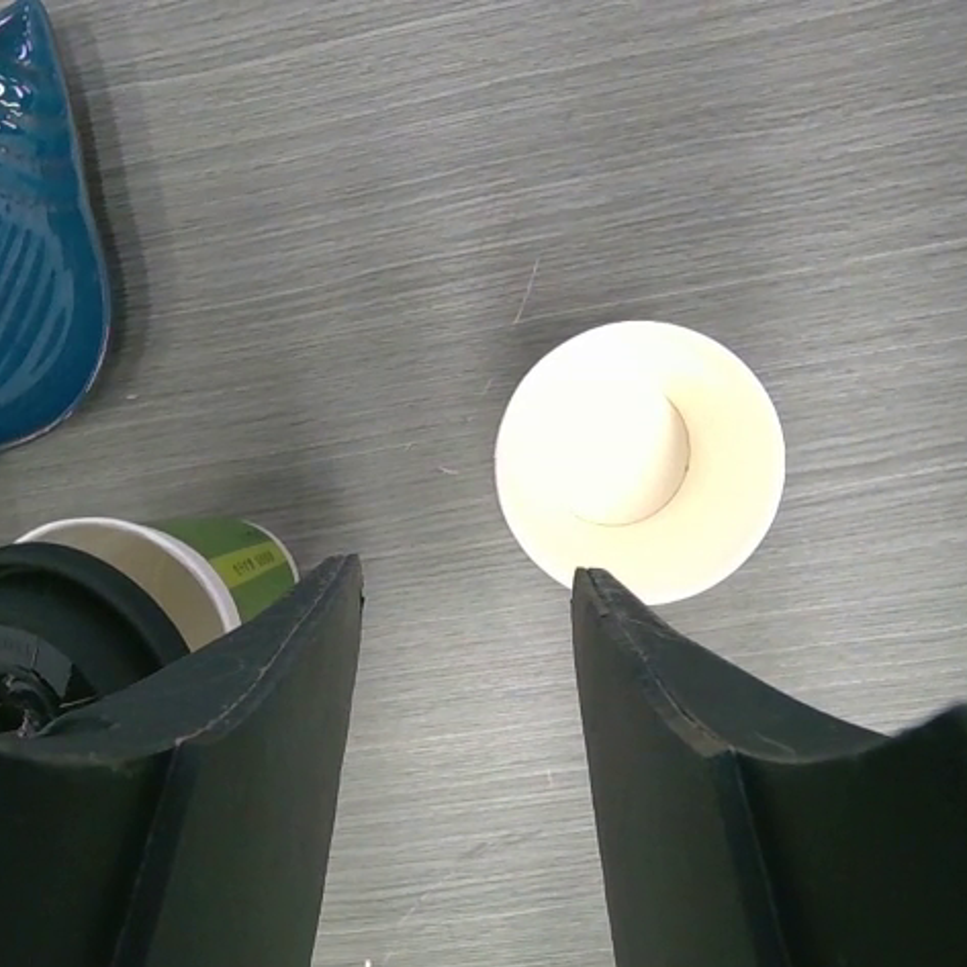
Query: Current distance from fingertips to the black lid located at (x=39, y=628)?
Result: About 0.129 m.
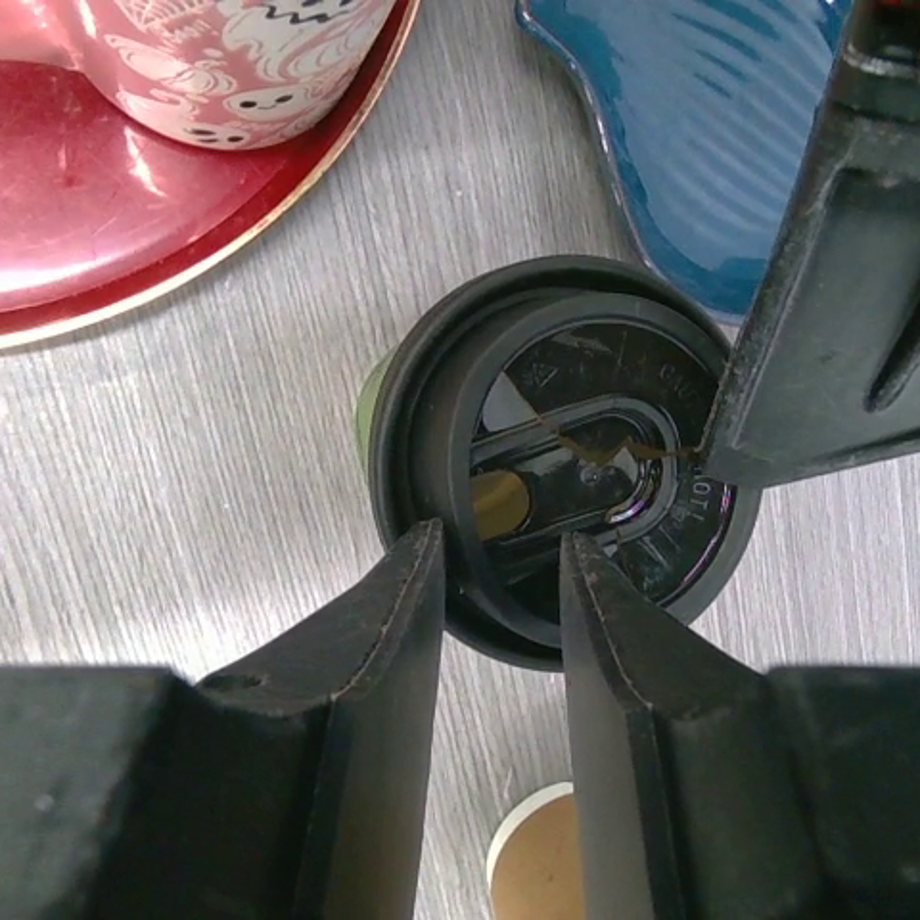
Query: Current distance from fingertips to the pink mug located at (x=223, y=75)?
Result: About 0.111 m.
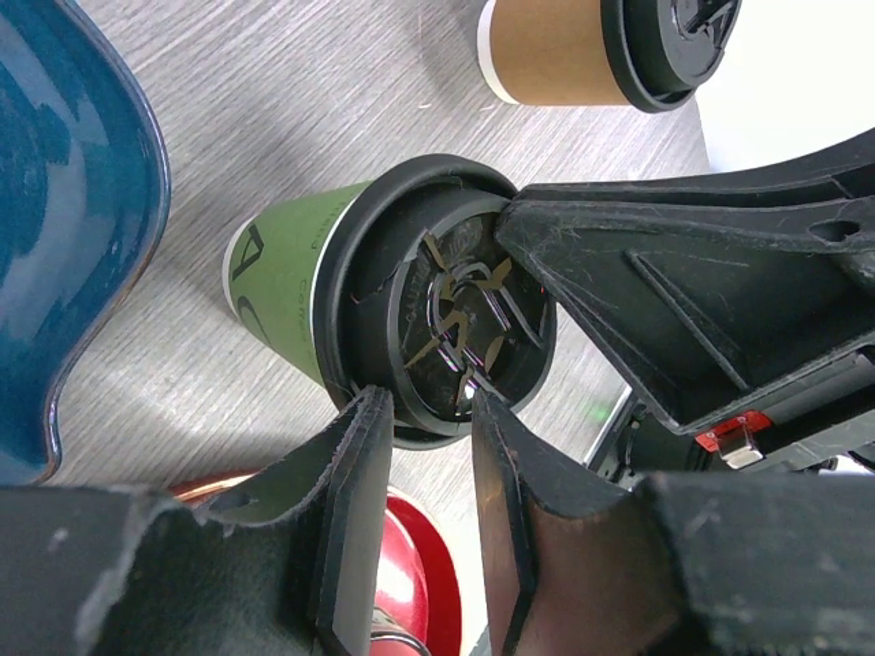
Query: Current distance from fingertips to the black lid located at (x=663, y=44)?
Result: About 0.189 m.
